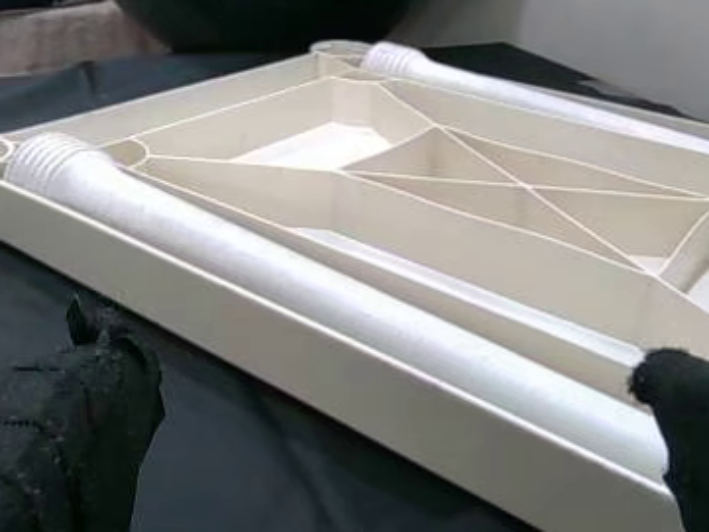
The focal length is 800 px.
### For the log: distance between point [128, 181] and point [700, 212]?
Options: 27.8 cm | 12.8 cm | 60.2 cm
27.8 cm

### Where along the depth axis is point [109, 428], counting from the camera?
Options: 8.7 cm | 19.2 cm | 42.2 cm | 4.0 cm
8.7 cm

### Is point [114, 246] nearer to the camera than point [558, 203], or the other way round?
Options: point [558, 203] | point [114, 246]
point [114, 246]

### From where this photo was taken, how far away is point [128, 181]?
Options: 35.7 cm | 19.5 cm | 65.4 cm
35.7 cm

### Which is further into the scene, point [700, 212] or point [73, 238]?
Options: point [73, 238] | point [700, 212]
point [700, 212]

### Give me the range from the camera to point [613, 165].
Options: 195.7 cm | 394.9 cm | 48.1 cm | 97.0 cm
48.1 cm

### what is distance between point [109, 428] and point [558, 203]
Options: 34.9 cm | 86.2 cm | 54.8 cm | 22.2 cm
34.9 cm

